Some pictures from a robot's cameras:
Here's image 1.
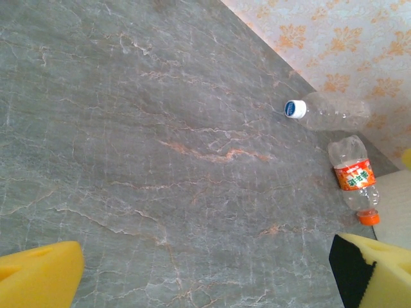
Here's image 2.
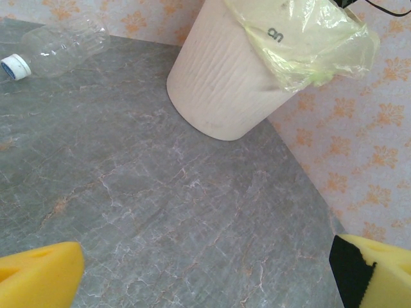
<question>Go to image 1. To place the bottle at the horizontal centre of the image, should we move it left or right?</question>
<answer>left</answer>
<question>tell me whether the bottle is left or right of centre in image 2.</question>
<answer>left</answer>
